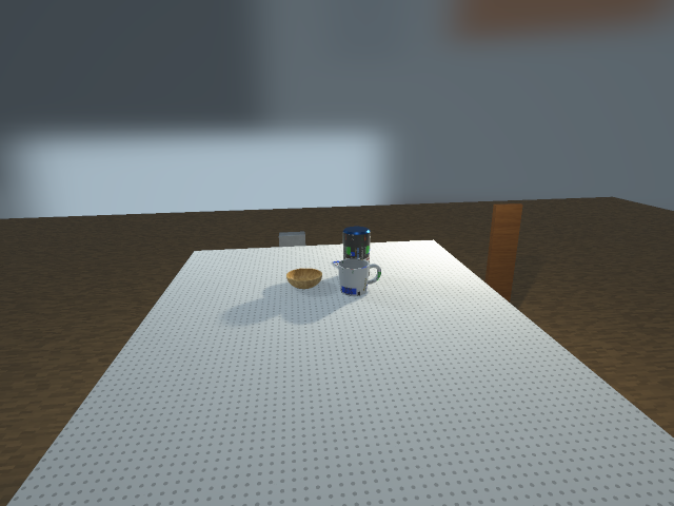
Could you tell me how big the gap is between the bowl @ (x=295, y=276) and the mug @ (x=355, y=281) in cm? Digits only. 4.6
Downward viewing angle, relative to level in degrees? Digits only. 18
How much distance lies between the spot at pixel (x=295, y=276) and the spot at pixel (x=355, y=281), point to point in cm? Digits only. 17.4
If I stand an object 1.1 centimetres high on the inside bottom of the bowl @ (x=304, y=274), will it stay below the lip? Yes
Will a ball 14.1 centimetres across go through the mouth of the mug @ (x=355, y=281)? No
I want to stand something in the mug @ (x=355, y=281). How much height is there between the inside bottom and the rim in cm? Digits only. 5.8
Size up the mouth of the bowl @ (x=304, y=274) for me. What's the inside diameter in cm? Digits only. 7.8
